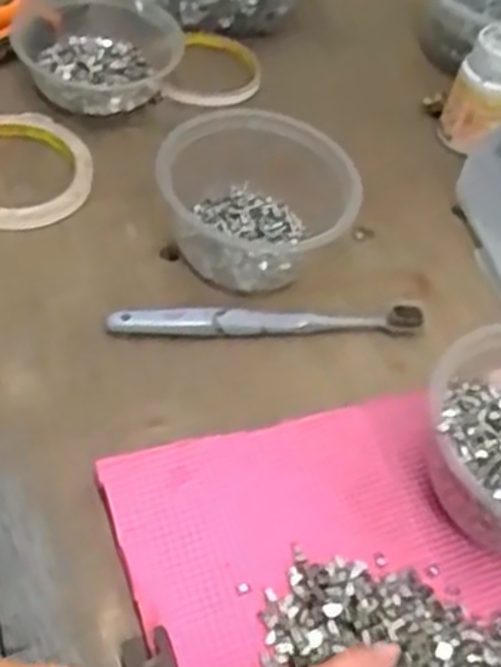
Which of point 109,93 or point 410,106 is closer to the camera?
point 109,93

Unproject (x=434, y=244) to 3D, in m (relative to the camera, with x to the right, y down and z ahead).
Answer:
(0.117, -0.058, 0.579)

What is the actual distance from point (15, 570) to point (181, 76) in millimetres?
379

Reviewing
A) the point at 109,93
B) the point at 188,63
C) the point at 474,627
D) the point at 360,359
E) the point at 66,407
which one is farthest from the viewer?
the point at 188,63

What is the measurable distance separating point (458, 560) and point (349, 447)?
7.3 cm

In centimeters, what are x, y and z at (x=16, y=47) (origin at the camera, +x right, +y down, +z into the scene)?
(-16.2, -19.7, 60.2)

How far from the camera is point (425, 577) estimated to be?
42.4 centimetres

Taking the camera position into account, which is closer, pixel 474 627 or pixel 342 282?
pixel 474 627

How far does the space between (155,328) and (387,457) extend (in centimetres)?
14.0

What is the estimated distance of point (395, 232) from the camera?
0.58 meters

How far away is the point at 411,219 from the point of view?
1.950ft

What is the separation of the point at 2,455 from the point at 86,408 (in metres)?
0.05

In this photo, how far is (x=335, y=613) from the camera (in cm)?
39.6

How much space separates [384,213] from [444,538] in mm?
241

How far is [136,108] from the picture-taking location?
1.951ft

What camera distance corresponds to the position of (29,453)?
0.44 meters

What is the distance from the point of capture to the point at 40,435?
0.45 meters

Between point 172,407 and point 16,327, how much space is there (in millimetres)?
98

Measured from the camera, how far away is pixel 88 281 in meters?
0.51

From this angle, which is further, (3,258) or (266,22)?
(266,22)

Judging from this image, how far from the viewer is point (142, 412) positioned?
1.530ft

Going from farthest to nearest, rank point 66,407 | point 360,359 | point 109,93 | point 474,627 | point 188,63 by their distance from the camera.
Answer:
1. point 188,63
2. point 109,93
3. point 360,359
4. point 66,407
5. point 474,627

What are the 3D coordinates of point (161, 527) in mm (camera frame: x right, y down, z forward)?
(-41, 89, 415)
